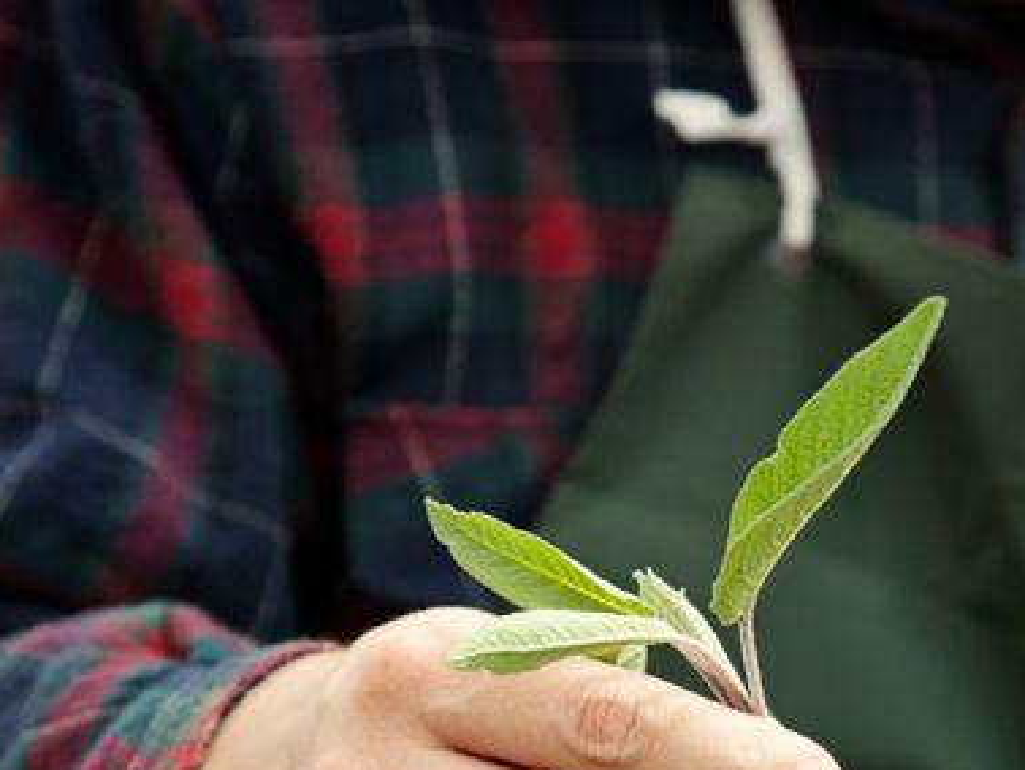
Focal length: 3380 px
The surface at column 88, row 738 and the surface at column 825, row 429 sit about 0.44 m from each other.
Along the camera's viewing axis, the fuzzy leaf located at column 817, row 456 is 0.79 m out.
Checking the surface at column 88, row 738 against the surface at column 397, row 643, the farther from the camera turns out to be the surface at column 88, row 738.
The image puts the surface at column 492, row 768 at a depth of 0.93 m.
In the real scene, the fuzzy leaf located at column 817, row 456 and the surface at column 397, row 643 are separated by 0.19 m, point to point.
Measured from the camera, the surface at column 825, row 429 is 0.79 m away.
